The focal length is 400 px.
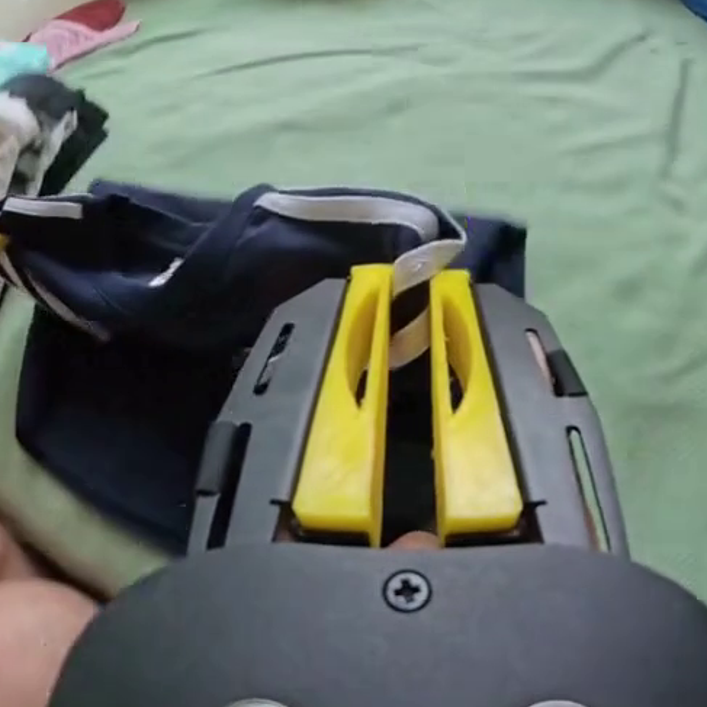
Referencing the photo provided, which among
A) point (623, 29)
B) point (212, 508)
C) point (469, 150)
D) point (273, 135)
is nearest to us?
point (212, 508)

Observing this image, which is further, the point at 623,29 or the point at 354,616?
the point at 623,29

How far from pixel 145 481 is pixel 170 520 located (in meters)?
0.033

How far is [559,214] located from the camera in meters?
0.300

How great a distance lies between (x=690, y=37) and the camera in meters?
0.488

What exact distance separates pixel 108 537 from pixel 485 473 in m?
0.295

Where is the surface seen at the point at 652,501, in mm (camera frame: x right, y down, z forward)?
(180, 101, 201)

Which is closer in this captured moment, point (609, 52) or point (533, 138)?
point (533, 138)

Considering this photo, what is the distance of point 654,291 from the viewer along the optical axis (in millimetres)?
254

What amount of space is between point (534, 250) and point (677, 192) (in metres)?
0.195

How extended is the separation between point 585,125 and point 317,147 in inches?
12.12

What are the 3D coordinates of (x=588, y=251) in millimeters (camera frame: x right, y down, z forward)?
(187, -77, 278)

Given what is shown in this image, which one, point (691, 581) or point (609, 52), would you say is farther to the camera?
point (609, 52)

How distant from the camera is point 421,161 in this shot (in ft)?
1.179

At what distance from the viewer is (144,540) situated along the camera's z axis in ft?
0.809

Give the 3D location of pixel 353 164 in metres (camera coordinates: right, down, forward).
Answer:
(-0.004, -0.185, 0.372)

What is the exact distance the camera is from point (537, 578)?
49 millimetres

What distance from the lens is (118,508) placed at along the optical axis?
0.257 metres

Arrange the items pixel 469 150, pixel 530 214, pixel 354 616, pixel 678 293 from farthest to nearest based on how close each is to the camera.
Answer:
1. pixel 469 150
2. pixel 530 214
3. pixel 678 293
4. pixel 354 616

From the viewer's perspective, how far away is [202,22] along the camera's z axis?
27.77 inches

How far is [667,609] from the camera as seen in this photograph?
0.133ft

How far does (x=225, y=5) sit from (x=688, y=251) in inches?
44.71

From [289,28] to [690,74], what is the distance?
0.750 meters
